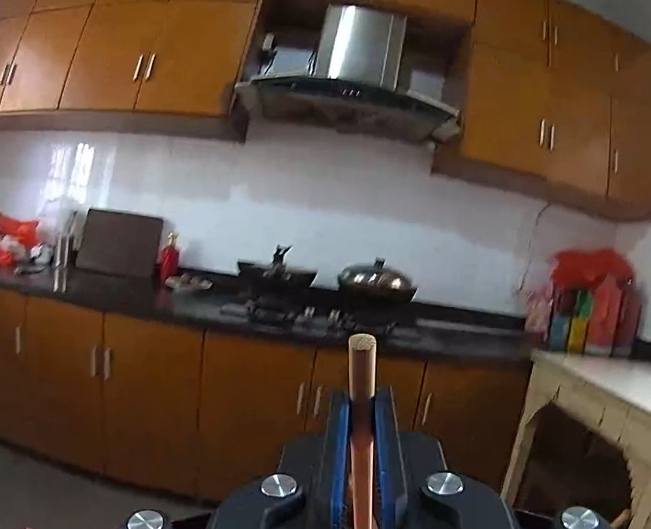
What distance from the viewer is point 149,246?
1825 mm

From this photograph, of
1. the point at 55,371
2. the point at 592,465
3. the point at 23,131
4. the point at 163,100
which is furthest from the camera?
the point at 23,131

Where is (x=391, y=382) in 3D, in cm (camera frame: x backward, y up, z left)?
(-138.2, -38.8, -21.5)

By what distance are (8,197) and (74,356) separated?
3.935ft

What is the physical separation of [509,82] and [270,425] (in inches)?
63.02

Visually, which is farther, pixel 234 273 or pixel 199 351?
pixel 234 273

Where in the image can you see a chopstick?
[362,490]

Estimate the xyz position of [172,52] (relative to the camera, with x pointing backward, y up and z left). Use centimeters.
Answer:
(-151.1, 84.8, 62.2)

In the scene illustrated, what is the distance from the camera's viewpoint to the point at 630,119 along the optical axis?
1.582m

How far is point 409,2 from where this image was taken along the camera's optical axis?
1.533m

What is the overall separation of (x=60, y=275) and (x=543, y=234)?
2237 mm

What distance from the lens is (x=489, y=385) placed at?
139.0 centimetres

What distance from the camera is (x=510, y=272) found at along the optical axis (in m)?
1.948

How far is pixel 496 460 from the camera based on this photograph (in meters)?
1.403

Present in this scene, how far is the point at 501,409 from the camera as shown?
1.394m

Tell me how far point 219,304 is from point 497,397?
41.77 inches

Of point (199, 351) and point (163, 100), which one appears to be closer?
point (199, 351)

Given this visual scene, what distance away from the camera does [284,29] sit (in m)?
1.871
